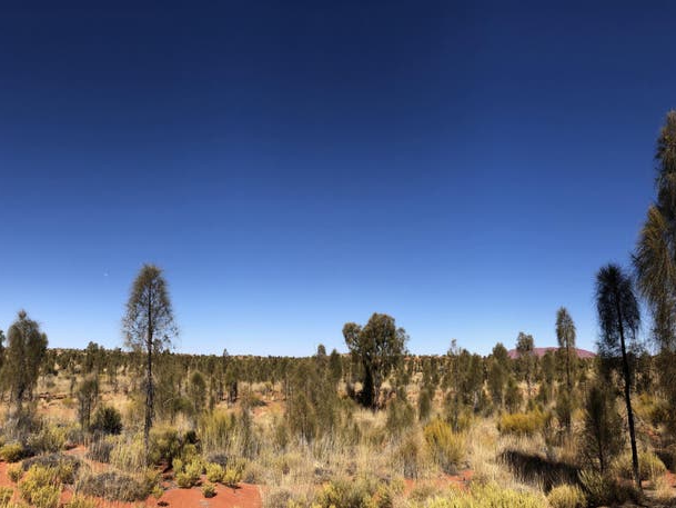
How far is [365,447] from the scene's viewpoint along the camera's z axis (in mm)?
14267

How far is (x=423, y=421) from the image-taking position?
65.2ft

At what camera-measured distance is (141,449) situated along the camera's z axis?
10883 millimetres

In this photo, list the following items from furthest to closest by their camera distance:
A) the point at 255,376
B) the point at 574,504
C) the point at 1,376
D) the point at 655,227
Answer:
the point at 255,376
the point at 1,376
the point at 574,504
the point at 655,227

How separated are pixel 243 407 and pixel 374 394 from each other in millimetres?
15972

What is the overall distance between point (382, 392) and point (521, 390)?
12293 mm

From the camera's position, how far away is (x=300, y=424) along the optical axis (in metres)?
15.5

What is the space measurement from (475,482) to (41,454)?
10247mm

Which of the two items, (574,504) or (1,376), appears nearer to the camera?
(574,504)

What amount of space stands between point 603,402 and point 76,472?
42.6 feet

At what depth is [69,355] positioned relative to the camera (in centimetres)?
6476

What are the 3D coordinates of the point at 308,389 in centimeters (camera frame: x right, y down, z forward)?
(-123, 552, 1648)

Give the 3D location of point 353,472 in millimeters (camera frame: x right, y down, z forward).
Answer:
(456, 6484, 12003)

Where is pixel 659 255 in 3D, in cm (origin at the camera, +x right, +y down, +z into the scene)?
(575, 2, 732)

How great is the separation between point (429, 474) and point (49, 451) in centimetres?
1011

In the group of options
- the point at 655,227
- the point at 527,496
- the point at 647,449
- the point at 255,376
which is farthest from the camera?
the point at 255,376

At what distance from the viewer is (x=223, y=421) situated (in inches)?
574

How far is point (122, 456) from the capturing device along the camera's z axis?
10.4m

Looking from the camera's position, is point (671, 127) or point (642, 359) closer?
point (671, 127)

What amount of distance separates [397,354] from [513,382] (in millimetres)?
8059

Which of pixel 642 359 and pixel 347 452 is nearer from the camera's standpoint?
pixel 642 359

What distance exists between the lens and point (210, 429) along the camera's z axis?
13887 millimetres

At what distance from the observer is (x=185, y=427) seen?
15.9 meters
